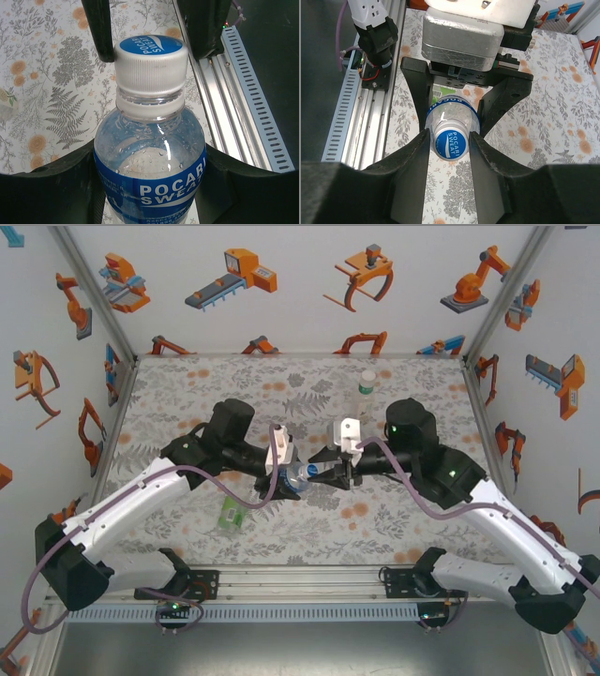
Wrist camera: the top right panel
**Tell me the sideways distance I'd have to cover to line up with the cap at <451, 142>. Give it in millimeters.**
Right: 2 millimeters.

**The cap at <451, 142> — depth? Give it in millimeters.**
Approx. 147 millimeters.

